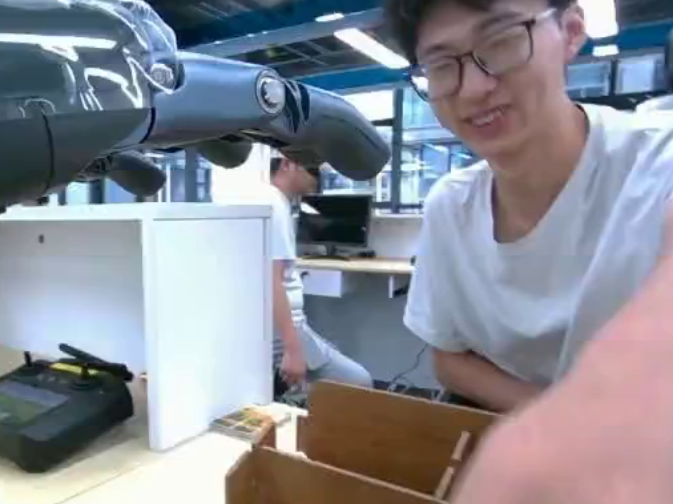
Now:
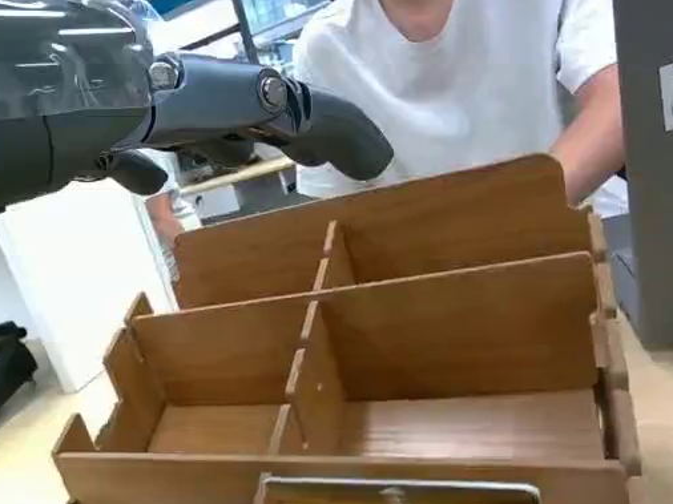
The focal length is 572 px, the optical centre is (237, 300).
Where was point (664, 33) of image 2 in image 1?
out of view
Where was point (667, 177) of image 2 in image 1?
out of view
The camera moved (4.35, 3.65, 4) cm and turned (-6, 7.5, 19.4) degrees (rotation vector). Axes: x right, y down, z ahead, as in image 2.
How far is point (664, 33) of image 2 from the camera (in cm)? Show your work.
Match in image 1: out of view, so can't triangulate
Estimated depth ≈ 22.9 cm
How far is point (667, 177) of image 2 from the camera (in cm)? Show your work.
Match in image 1: out of view, so can't triangulate
Estimated depth ≈ 25.8 cm
